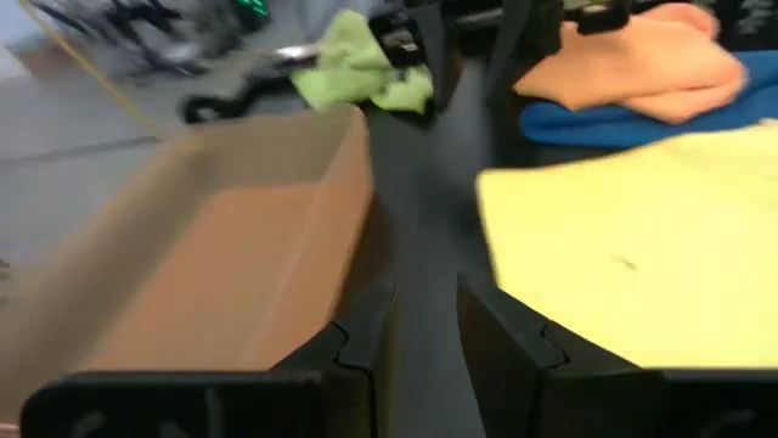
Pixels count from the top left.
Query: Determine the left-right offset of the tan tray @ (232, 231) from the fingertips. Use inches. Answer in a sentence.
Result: The lateral move that lines the hand up with the tan tray @ (232, 231) is 5.8 in to the left.
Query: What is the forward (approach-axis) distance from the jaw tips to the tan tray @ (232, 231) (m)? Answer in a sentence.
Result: To be level with the tan tray @ (232, 231), the gripper must still advance 0.218 m.
